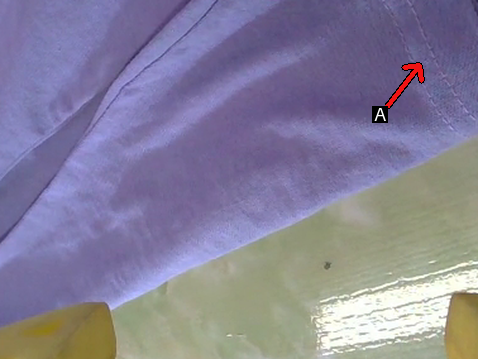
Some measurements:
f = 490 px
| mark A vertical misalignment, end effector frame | 3.1 centimeters up |
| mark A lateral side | Right |
